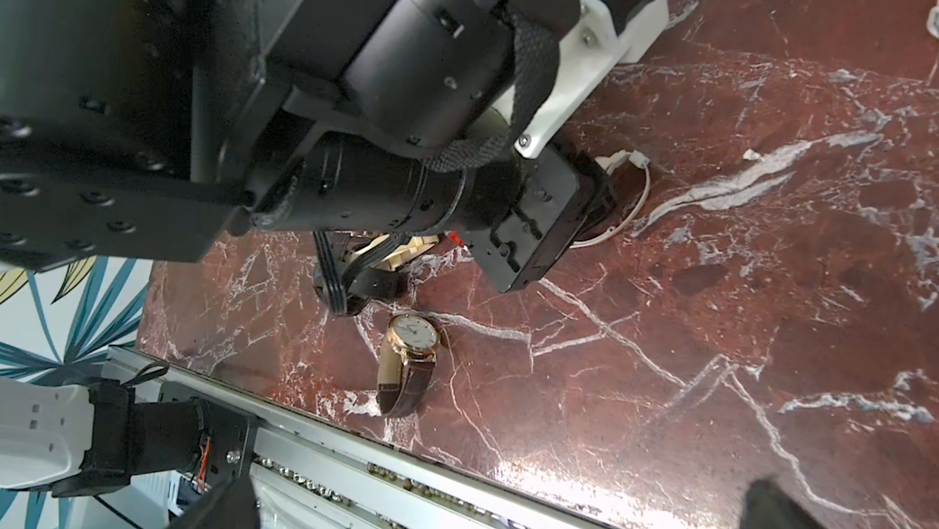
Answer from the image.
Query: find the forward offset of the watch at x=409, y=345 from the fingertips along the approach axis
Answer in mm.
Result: About 215 mm.
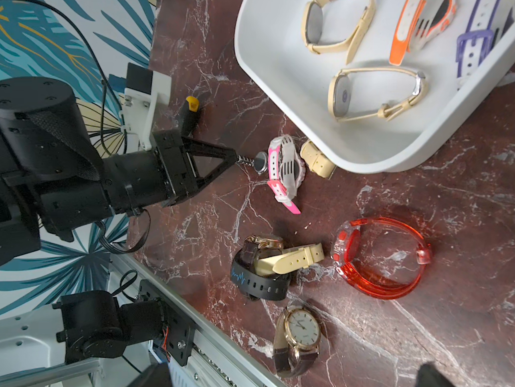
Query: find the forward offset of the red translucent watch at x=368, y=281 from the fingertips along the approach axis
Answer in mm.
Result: About 136 mm.
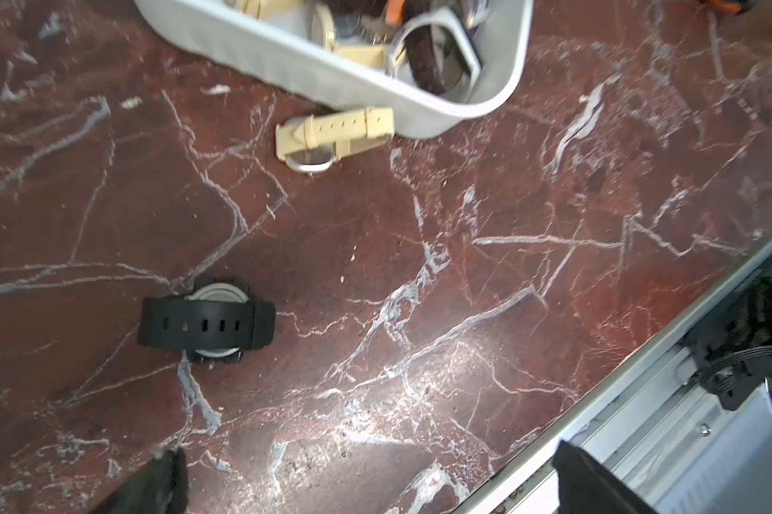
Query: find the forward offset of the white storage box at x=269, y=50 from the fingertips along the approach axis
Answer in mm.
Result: About 164 mm.
